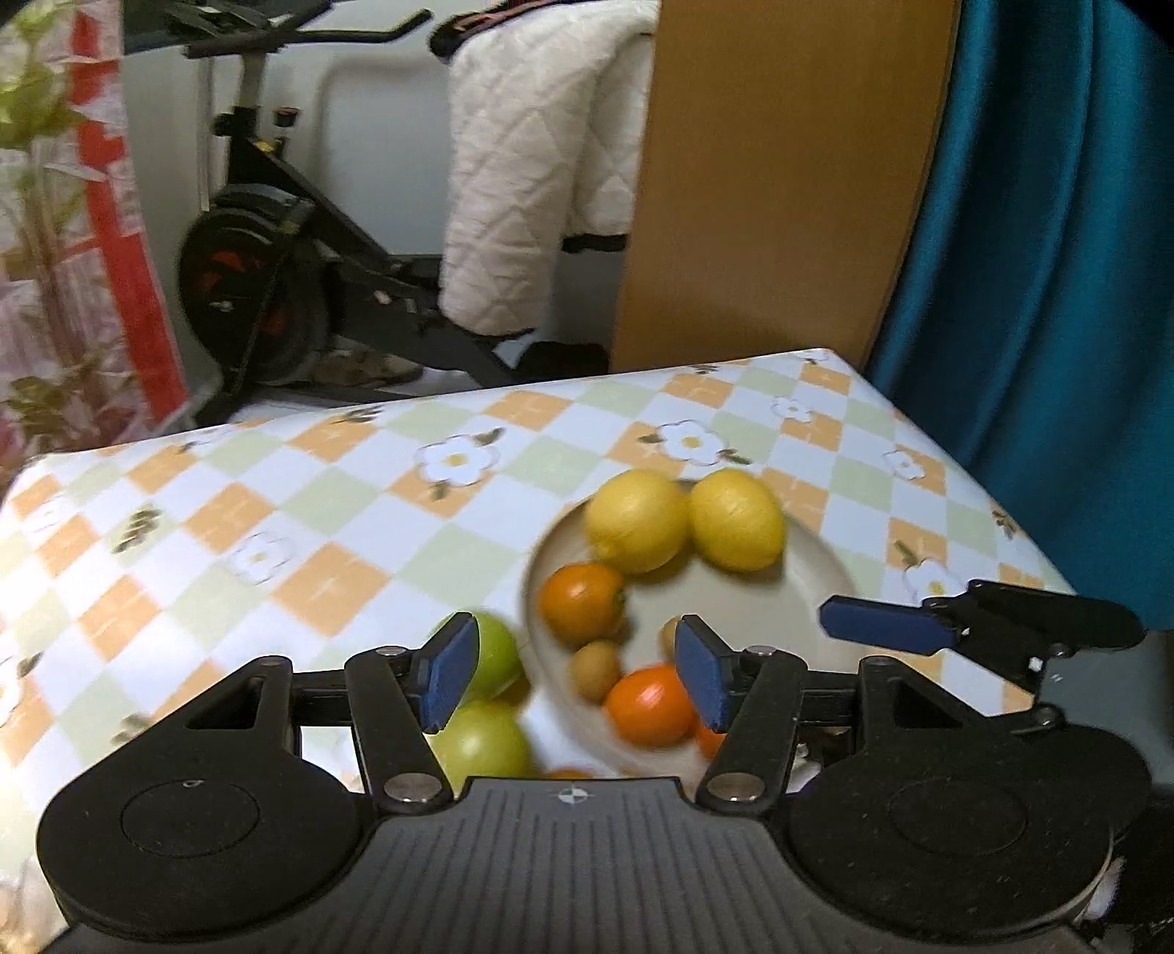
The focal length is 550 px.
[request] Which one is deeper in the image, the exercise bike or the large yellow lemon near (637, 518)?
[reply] The exercise bike
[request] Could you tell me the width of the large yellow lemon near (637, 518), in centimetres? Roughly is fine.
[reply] Roughly 6 cm
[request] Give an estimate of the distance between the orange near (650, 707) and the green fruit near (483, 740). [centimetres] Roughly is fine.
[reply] Roughly 8 cm
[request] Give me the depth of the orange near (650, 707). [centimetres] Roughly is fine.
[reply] Roughly 23 cm
